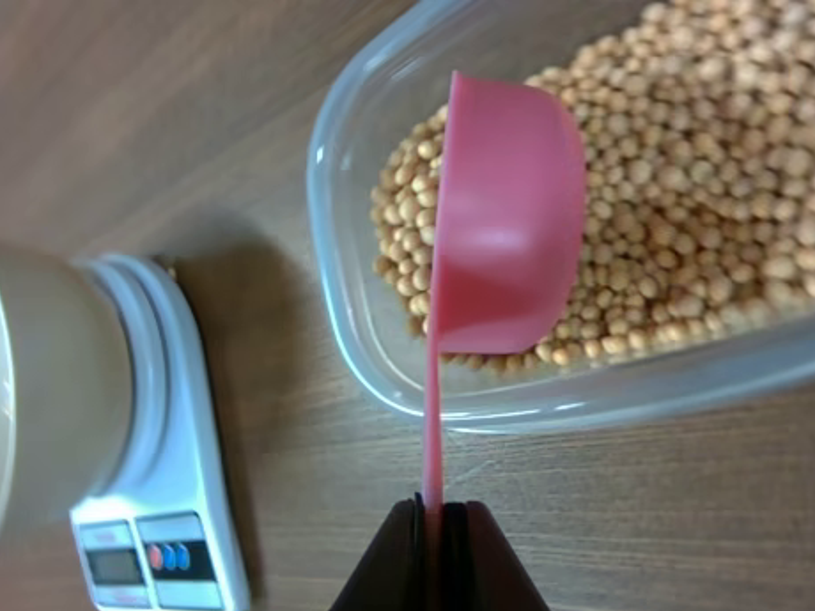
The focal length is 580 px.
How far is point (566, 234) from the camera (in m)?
0.123
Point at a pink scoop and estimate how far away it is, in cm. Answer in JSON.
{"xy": [512, 169], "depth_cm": 12.0}
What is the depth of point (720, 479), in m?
0.183
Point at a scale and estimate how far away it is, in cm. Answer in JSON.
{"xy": [155, 537], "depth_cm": 32.6}
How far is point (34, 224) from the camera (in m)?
0.461
